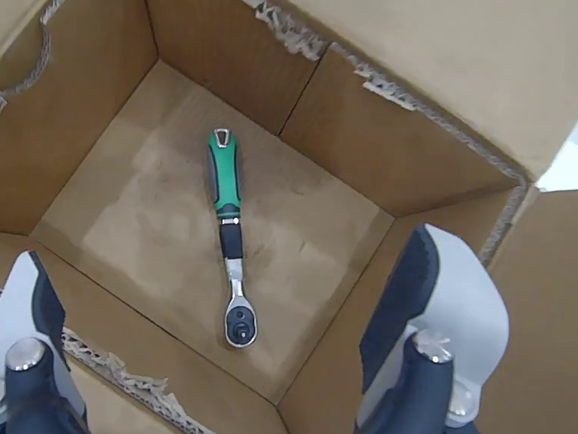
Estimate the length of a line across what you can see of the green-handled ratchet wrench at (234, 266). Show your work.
Real span ≈ 19.7 cm
Endpoints: (222, 128), (242, 348)
Apparent span = √((242 − 222)² + (348 − 128)²) = 221 px
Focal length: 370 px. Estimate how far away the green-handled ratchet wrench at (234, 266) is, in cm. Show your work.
Distance = focal length × real span / apparent span = 370 × 19.7 / 221 = 33.0 cm
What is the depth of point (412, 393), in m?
0.067
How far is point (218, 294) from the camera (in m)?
0.341
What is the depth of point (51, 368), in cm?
8.5
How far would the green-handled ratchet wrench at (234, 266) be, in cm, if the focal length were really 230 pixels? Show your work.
Distance = focal length × real span / apparent span = 230 × 19.7 / 221 = 20.5 cm
